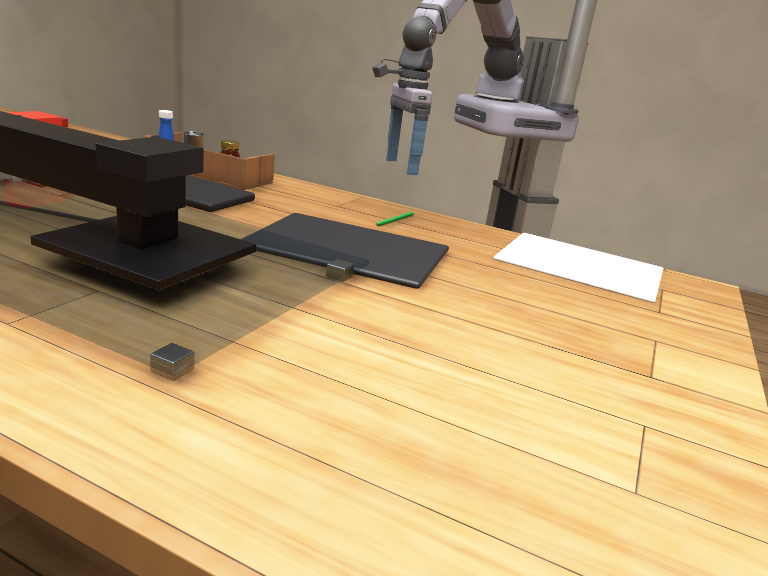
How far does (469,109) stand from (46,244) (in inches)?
45.01

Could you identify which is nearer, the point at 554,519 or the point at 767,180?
the point at 554,519

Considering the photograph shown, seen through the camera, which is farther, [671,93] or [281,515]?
[671,93]

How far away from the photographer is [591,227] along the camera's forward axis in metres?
3.948

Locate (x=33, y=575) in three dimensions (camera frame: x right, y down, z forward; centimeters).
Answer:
(-74.1, 60.8, 127.2)

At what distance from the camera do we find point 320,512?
0.534 m

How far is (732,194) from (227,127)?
3.724 meters

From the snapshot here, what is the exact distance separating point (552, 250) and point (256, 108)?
3968 millimetres

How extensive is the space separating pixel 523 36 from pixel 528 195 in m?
2.445

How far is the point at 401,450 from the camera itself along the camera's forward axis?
2.063ft

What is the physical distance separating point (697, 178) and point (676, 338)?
304.8cm

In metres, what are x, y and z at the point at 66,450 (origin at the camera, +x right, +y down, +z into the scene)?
(-0.299, 0.153, 0.566)

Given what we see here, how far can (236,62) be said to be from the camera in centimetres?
475.4

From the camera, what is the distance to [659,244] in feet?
12.462

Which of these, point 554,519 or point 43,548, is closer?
point 554,519

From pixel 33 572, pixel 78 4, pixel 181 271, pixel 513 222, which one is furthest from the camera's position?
pixel 78 4

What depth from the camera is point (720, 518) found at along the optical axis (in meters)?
0.593

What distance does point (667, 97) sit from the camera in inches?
139.45

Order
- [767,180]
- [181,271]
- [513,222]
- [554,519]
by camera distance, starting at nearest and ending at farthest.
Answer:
[554,519] → [181,271] → [513,222] → [767,180]

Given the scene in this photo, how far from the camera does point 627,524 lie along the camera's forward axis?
0.569 metres

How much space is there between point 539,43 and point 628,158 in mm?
2302

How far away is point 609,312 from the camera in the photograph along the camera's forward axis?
106.0 cm

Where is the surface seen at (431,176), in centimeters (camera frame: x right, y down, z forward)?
(34.2, -80.2, 432.7)
